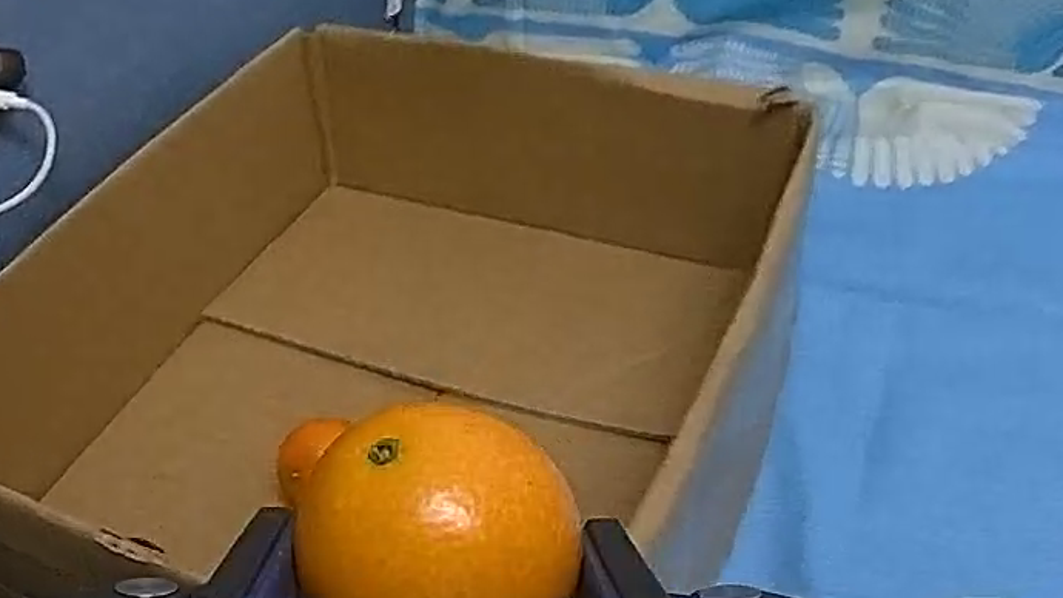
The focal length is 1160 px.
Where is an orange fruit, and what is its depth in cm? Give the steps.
Pixel: (438, 527)
Opposite edges: (296, 542), (580, 542)
Span in the image = 580 - 296 = 284 px
True span ≈ 3.3 cm
Distance from the camera = focal length · true span / span in the image = 1160 · 3.3 / 284 = 13.5 cm
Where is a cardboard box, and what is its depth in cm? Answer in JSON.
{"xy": [378, 221], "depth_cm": 64.4}
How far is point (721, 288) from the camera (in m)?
0.570
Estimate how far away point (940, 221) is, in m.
0.639
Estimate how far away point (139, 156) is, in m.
0.521
